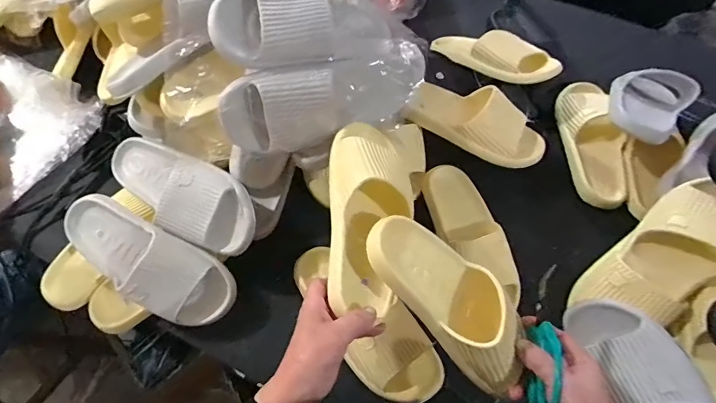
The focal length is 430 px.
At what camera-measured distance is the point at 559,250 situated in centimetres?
83.6

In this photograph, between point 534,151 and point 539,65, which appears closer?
point 534,151

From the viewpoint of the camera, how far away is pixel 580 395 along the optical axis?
440 millimetres

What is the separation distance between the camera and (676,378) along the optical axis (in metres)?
0.560

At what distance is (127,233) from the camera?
23.01 inches

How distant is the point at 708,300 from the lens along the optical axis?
0.604 m

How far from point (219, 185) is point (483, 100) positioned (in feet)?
1.445

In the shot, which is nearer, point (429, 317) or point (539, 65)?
point (429, 317)

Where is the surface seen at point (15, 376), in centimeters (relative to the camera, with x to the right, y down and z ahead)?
(-93.2, 47.8, 108.9)

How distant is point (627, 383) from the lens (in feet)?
1.861

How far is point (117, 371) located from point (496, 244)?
3.877 ft

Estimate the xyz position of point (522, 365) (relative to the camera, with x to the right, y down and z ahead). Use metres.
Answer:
(0.160, 0.162, 0.455)

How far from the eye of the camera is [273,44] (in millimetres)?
489

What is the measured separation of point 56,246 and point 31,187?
124 mm

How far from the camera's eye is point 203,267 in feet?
1.854

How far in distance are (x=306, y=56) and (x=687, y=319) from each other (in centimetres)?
59.5

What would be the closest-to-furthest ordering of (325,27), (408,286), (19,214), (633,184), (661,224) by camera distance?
(408,286), (325,27), (661,224), (19,214), (633,184)

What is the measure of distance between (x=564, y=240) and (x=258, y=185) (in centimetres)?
56.6

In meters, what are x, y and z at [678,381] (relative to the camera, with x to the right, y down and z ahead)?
(0.370, 0.210, 0.557)

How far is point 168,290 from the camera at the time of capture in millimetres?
556

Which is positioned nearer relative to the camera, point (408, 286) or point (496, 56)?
point (408, 286)

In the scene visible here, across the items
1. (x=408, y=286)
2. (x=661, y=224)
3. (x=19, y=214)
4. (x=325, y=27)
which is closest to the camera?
(x=408, y=286)
